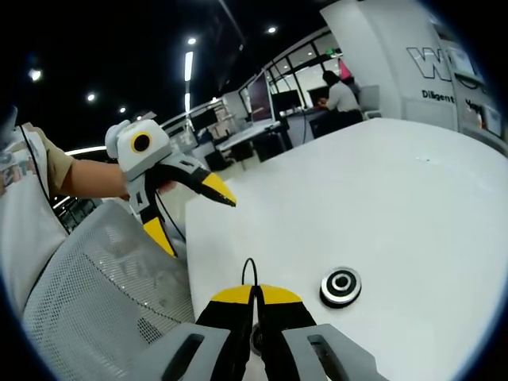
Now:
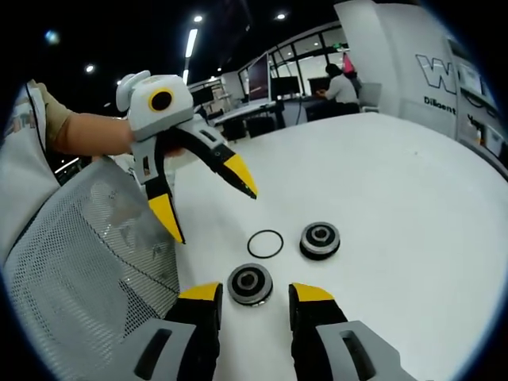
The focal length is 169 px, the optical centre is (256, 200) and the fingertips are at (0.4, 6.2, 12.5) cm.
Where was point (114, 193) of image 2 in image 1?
[122, 234]
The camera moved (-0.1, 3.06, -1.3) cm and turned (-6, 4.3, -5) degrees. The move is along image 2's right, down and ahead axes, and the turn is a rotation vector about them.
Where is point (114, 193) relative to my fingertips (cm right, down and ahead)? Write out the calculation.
In image 1: (122, 234)
Lens distortion: too large to triangulate
Depth by eye ≈ 19.8 cm
Right of the camera ≈ -22.6 cm
Down from the camera ≈ -1.2 cm
From the fingertips = (right, down, depth) − fingertips = (-22.6, -1.2, 19.8) − (0.4, 6.2, 12.5) = (-23.0, -7.4, 7.3) cm
Between the fingers? no
